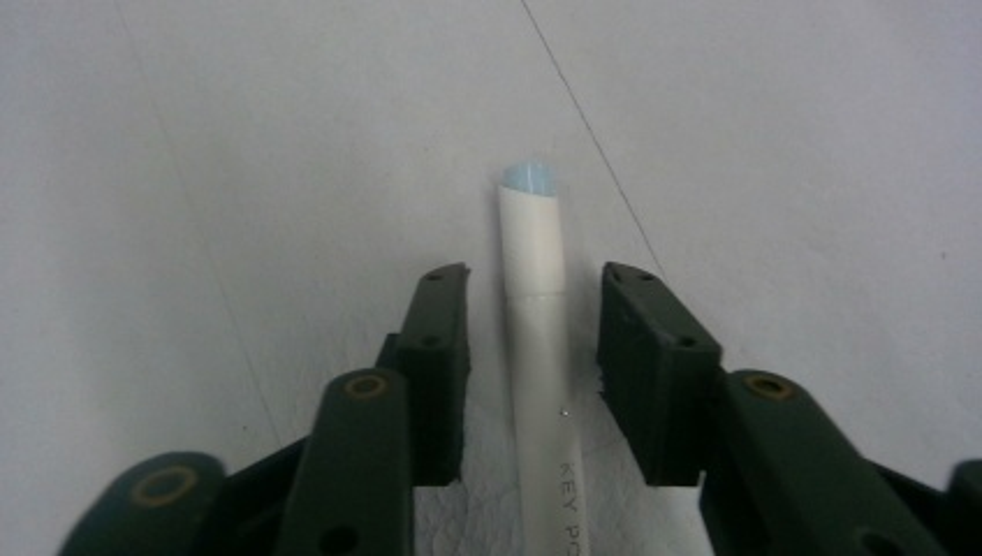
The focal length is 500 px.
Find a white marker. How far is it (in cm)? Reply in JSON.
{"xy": [533, 348], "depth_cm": 10.0}
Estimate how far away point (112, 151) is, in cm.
11.6
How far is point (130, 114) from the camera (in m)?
0.117
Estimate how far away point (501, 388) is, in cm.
10.8
